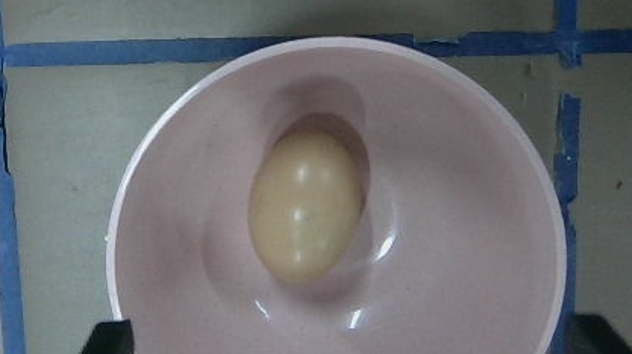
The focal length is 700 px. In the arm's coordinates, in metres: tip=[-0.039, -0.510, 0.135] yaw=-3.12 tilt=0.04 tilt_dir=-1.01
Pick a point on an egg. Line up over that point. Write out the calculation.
Egg: at (306, 191)
Spot straight below the gripper: (330, 220)
Gap right in the picture ~ -0.009 m
Gap up in the picture ~ 0.010 m
Picture right, in the arm's axes = (cos(yaw), sin(yaw)) = (cos(-3.12), sin(-3.12)) = (-1.000, -0.022)
Picture up, in the arm's axes = (-sin(yaw), cos(yaw)) = (0.022, -1.000)
Move = gap right * picture right + gap up * picture up = -0.009 * (-1.000, -0.022) + 0.010 * (0.022, -1.000) = (0.009, -0.010) m
Target = tip + move = (-0.039, -0.510) + (0.009, -0.010) = (-0.030, -0.520) m
Distance to move = sqrt(0.009**2 + (-0.010)**2) = 0.013 m
Lined up before the move (within 0.02 m)? 0.013 < 0.02, so yes
